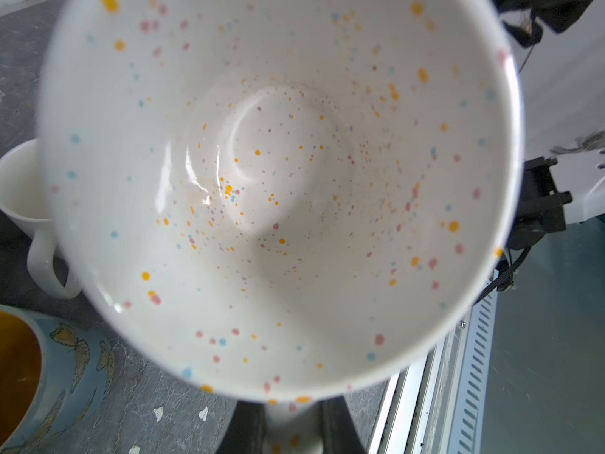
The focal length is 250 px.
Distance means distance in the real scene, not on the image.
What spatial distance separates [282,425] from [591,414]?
1.923ft

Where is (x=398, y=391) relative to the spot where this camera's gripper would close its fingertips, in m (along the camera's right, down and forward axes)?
(0.124, 0.143, 0.230)

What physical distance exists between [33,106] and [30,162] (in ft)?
0.579

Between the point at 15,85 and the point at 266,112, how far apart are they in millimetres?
429

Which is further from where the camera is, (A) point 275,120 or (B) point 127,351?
(B) point 127,351

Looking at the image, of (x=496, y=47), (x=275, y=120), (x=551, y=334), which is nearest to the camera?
(x=496, y=47)

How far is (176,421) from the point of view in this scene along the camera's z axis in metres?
0.240

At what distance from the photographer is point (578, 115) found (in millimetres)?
503

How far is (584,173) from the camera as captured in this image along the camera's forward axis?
10.98 inches

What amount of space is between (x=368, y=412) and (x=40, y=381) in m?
0.304

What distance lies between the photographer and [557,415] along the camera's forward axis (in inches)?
14.74

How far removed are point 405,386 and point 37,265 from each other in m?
0.399

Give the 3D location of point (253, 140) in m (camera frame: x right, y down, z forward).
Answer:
(-0.024, -0.038, 0.120)

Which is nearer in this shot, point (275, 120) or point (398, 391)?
point (275, 120)

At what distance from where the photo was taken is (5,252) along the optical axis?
0.248m

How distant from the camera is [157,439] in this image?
231mm

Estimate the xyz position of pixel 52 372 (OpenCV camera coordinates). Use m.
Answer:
(-0.147, 0.080, 0.145)

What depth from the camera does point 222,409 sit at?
0.255 metres

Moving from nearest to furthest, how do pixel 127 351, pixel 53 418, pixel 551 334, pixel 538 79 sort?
1. pixel 53 418
2. pixel 127 351
3. pixel 551 334
4. pixel 538 79

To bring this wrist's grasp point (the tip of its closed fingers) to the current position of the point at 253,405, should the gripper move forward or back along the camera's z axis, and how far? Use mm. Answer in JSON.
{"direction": "back", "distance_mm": 32}

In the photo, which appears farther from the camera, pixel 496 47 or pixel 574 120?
pixel 574 120

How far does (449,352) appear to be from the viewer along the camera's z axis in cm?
36.5

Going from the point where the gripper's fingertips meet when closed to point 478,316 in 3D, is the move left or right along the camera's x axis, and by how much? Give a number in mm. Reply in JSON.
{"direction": "right", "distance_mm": 275}

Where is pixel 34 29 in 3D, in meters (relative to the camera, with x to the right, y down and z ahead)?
(-0.396, -0.272, 0.359)

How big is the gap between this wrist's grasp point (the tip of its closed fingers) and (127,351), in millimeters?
239

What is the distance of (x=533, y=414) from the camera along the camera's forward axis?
364 mm

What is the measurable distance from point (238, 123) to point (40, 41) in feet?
1.553
